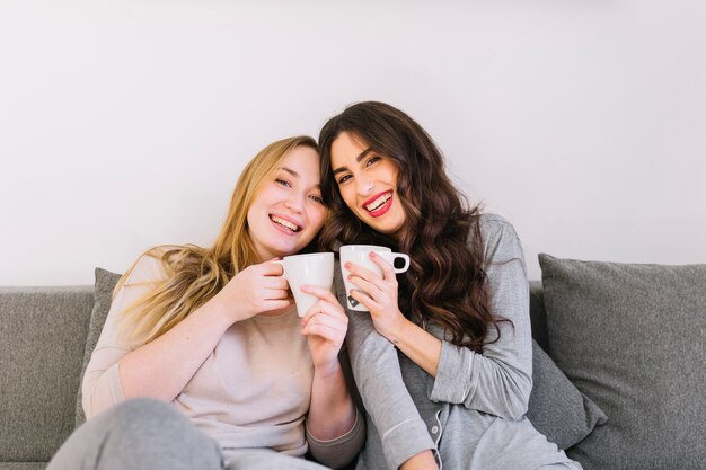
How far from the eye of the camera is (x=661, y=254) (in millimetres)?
1852

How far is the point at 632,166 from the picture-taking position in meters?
1.82

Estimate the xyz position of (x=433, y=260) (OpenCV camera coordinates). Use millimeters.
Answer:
(191, 61, 1308)

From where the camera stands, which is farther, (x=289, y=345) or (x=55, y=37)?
(x=55, y=37)

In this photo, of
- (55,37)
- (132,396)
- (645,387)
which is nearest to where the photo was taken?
(132,396)

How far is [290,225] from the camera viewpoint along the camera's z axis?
1.36 meters

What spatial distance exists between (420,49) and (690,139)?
0.95 m

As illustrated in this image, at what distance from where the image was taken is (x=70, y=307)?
1.43 metres

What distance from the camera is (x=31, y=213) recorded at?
163 cm

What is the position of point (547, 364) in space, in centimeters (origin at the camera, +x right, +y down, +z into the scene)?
(49, 32, 138)

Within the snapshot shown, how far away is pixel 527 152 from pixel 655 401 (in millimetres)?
830

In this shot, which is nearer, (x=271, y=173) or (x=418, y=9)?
(x=271, y=173)

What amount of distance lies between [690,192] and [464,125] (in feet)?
2.62

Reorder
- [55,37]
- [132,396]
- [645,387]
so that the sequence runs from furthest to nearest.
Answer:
[55,37]
[645,387]
[132,396]

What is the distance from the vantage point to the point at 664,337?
4.43 ft

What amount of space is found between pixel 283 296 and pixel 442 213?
451 millimetres

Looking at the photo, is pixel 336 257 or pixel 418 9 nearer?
pixel 336 257

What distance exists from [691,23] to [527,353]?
4.45ft

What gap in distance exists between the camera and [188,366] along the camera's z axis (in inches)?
44.8

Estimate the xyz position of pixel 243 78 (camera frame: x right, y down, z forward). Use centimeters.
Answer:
(-33, -48, 168)

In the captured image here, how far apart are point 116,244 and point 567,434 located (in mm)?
1347

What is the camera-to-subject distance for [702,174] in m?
1.83

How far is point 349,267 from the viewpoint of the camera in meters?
1.13
